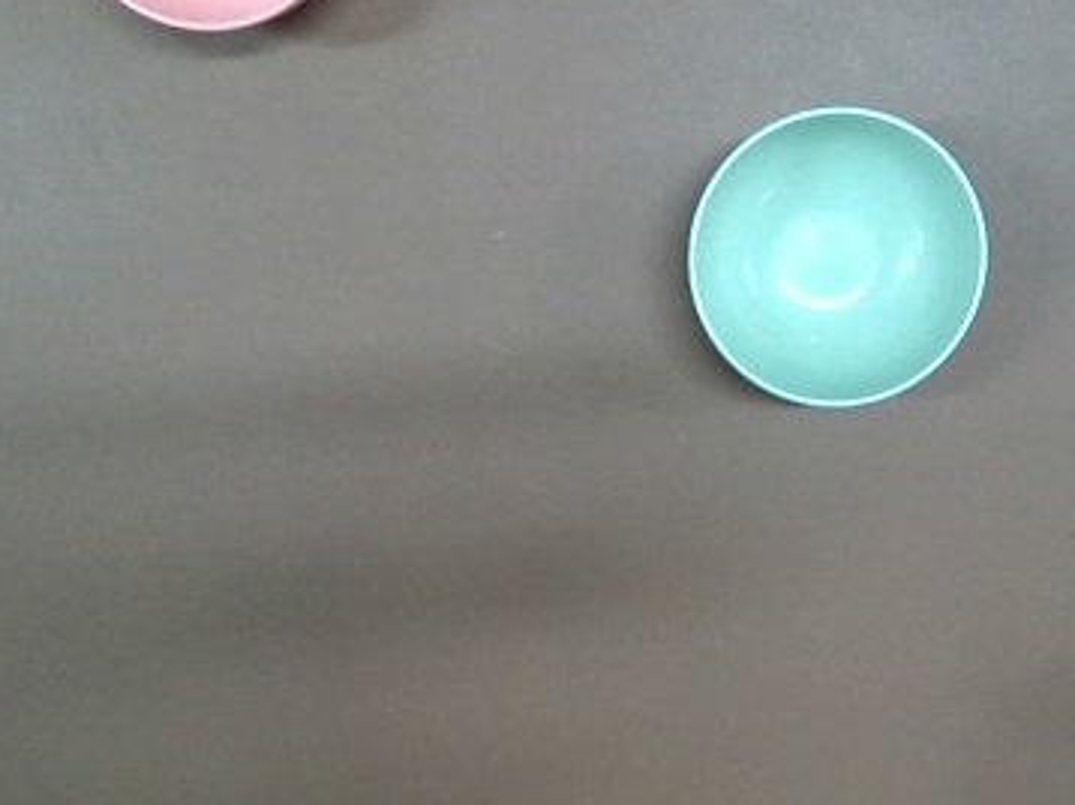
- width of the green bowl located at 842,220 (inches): 5.4
